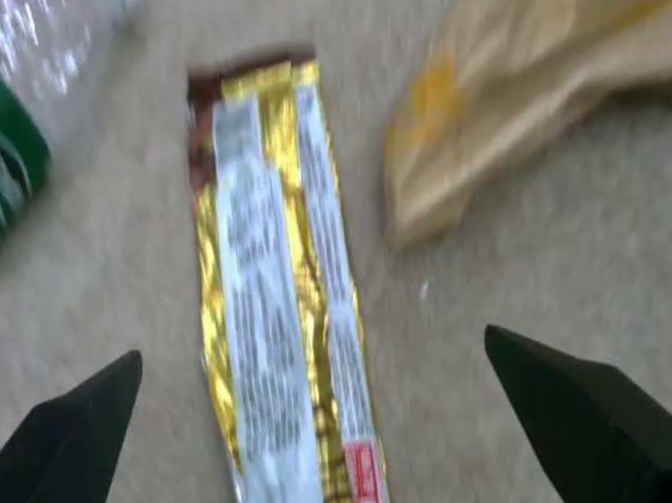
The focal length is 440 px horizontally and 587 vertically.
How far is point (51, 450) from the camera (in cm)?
7.9
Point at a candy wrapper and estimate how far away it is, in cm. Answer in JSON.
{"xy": [282, 329], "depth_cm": 18.6}
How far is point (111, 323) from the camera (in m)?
0.201
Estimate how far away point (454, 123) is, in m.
0.176
